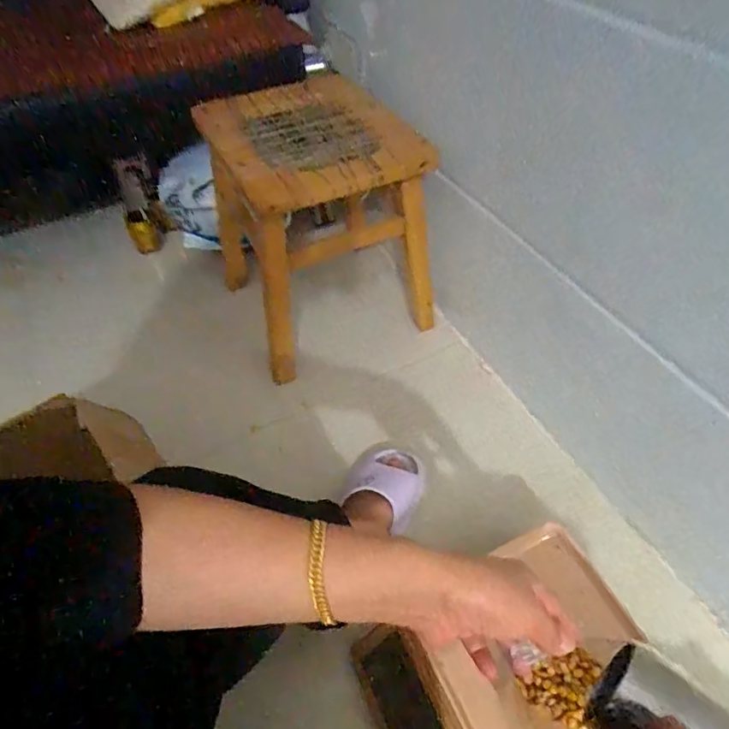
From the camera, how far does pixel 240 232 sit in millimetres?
1038

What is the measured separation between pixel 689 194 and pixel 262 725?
0.879 m

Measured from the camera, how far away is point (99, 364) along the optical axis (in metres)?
1.335

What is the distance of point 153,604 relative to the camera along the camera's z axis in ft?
0.936

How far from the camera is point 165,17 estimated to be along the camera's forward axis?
0.910m

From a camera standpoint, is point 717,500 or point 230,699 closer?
point 230,699

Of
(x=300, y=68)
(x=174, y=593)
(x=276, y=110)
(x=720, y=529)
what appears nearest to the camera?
(x=174, y=593)

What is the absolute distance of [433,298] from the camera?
3.284 feet

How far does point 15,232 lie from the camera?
1188 millimetres

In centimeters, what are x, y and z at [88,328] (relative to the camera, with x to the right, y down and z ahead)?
(-70.9, -9.1, 129.5)

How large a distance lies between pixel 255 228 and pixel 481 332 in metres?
0.496

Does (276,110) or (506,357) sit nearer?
(276,110)

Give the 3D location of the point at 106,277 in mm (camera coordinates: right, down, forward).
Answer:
(-639, -215, 1248)

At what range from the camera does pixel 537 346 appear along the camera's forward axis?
3.031 feet

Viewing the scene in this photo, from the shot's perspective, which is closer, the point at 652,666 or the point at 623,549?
the point at 652,666

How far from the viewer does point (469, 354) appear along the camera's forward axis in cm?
99.4

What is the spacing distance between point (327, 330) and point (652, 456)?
608 millimetres

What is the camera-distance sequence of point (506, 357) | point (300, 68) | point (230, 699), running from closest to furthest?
point (230, 699) → point (506, 357) → point (300, 68)

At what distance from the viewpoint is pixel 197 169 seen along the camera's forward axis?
95.3 centimetres

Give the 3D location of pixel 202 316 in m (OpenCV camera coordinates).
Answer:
(-0.402, -0.120, 1.249)

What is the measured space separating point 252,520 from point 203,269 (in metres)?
0.970

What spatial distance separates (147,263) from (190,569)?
3.513 ft

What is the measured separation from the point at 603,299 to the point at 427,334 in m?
0.336
